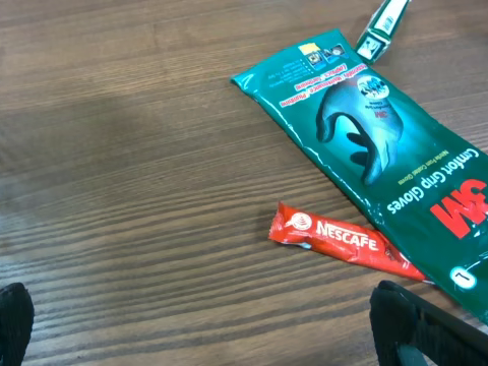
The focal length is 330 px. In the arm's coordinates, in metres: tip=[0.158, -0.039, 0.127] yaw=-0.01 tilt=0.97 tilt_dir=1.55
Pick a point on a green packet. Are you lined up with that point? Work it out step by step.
Green packet: pixel (436, 193)
Spot straight below the gripper: (196, 338)
Error right in the image ~ 0.191 m
Error up in the image ~ 0.107 m
Image right, in the arm's axes = (cos(yaw), sin(yaw)) = (cos(-0.01), sin(-0.01)) = (1.000, -0.010)
Image up, in the arm's axes = (-sin(yaw), cos(yaw)) = (0.010, 1.000)
Move = error right * image right + error up * image up = 0.191 * (1.000, -0.010) + 0.107 * (0.010, 1.000) = (0.192, 0.105) m
Goal = tip + move = (0.158, -0.039) + (0.192, 0.105) = (0.350, 0.066) m
Distance to move = sqrt(0.192**2 + 0.105**2) = 0.219 m
Lined up (within 0.02 m)? 0.219 >= 0.02, so no
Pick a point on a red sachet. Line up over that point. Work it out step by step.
Red sachet: pixel (357, 244)
Spot straight below the gripper: (196, 338)
Error right in the image ~ 0.118 m
Error up in the image ~ 0.064 m
Image right, in the arm's axes = (cos(yaw), sin(yaw)) = (cos(-0.01), sin(-0.01)) = (1.000, -0.010)
Image up, in the arm's axes = (-sin(yaw), cos(yaw)) = (0.010, 1.000)
Move = error right * image right + error up * image up = 0.118 * (1.000, -0.010) + 0.064 * (0.010, 1.000) = (0.119, 0.063) m
Goal = tip + move = (0.158, -0.039) + (0.119, 0.063) = (0.277, 0.024) m
Distance to move = sqrt(0.119**2 + 0.063**2) = 0.135 m
Lined up to begin with (within 0.02 m)? 0.135 >= 0.02, so no
